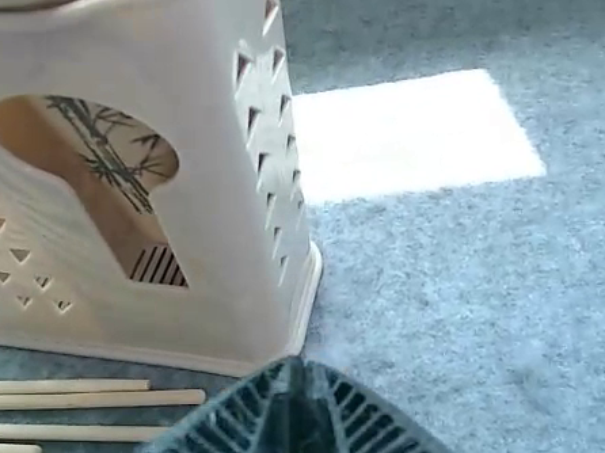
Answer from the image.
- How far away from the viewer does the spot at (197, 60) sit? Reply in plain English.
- It's 134 mm away.
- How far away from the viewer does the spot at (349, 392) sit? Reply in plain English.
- It's 114 mm away.
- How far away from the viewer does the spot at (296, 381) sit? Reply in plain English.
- It's 118 mm away.
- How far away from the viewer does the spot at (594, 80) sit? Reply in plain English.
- It's 338 mm away.
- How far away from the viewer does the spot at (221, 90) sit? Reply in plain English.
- It's 144 mm away.
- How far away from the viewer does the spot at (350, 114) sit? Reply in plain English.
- It's 339 mm away.
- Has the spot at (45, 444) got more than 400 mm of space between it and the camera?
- No.
